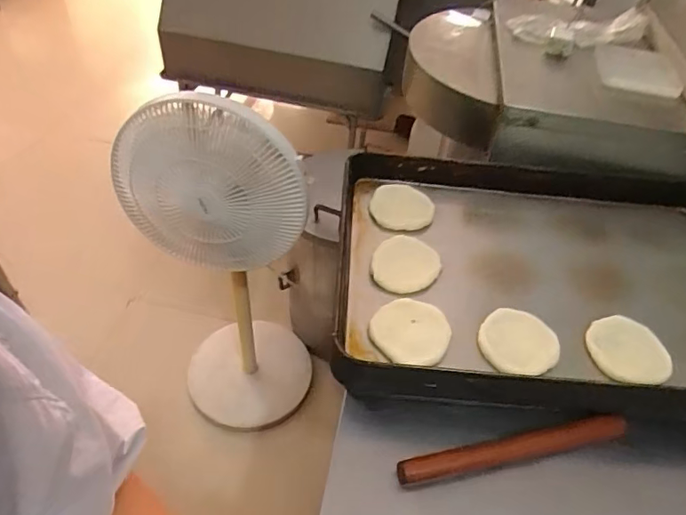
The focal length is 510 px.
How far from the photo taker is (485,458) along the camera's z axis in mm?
558

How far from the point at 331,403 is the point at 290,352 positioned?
203 mm

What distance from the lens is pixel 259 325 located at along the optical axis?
1559mm

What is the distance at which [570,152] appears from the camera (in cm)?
83.2

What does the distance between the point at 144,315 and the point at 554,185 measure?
4.517ft

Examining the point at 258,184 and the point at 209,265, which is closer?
the point at 258,184

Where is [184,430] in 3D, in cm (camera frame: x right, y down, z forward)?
(-44.9, 48.8, 143.0)

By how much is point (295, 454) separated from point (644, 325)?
1.003 meters

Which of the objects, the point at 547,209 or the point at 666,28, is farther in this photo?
the point at 666,28

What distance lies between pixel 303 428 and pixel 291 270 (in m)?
0.437

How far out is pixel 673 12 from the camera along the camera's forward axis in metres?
0.972

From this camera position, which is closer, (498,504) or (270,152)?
(498,504)

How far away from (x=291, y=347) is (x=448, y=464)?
1.017 m

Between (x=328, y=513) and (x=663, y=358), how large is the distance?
44.1 cm

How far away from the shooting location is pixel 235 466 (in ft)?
4.480

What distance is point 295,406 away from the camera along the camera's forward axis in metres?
1.429

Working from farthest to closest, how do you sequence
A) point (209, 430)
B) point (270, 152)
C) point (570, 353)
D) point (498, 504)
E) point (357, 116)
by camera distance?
point (357, 116)
point (209, 430)
point (270, 152)
point (570, 353)
point (498, 504)

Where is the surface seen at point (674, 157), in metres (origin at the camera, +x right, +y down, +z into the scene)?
(0.544, -0.163, 0.837)

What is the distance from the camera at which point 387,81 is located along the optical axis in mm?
1646

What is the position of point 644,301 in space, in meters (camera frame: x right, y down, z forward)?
(0.404, 0.060, 0.678)

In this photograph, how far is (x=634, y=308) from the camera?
0.673m

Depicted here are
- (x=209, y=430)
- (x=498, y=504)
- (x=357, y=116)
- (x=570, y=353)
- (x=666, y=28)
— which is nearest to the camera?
(x=498, y=504)

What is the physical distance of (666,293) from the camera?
2.233ft
